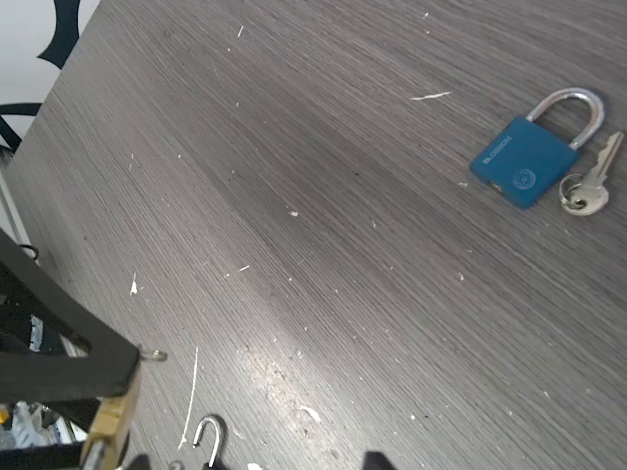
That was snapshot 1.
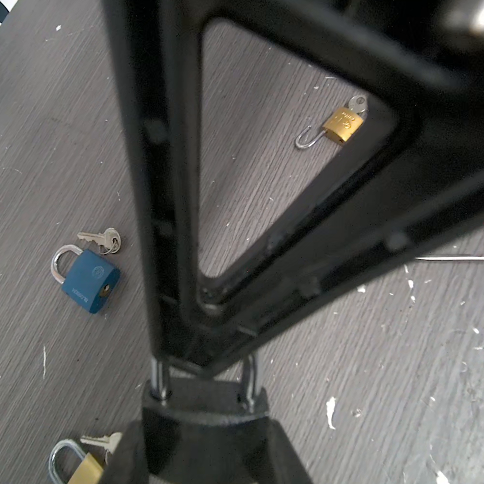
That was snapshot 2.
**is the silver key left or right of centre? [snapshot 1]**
right

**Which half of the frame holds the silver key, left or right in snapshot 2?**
left

